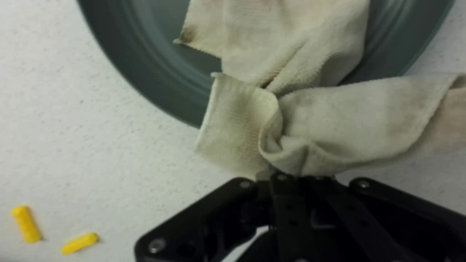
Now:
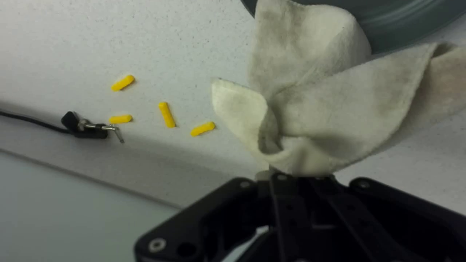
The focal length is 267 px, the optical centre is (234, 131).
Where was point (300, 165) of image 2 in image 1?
moved
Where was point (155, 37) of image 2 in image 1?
[6, 120]
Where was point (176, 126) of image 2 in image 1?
[42, 239]
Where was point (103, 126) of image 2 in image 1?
out of view
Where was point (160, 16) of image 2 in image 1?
[12, 92]
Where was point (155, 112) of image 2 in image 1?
[9, 221]
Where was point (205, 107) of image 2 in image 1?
[81, 214]
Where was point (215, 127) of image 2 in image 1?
[97, 241]
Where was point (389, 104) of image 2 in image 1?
moved
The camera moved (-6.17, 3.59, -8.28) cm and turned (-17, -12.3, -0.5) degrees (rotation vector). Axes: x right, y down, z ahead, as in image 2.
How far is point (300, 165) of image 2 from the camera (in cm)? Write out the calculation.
Same point in image 1: it moved, so can't triangulate
Depth by eye ≈ 13.1 cm
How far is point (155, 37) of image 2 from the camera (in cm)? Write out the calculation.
Same point in image 1: (6, 120)
Lens distortion: small
Without the rotation = (6, 120) rotated by (17, 12.3, 0.5) degrees = (82, 43)
Disparity in x = 82 - 155 = -73 px
Pixels from centre = 82 - 234 = -152 px
Depth = (focal length * move right - pixels from centre * move ahead) / disparity = (267 * (-6.17) - (-152) * (-8.28)) / (-73) = (-1647.39 - 1258.56) / (-73) = -2905.95 / (-73) = 39.8 cm
